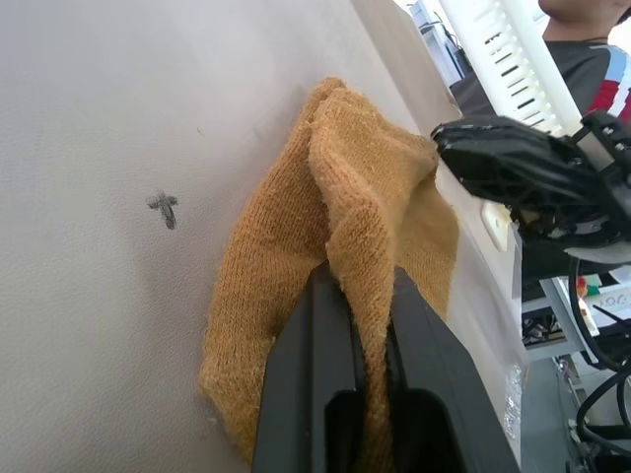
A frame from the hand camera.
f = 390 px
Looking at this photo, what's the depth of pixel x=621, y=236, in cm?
approximately 16.6 centimeters
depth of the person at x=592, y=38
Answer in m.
approximately 0.821 meters
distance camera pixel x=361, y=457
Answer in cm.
approximately 6.2 centimeters
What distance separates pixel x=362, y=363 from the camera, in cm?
approximately 6.1 centimeters
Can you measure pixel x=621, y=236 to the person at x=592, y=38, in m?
approximately 0.911 meters
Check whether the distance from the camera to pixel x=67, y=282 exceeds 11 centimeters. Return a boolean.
false
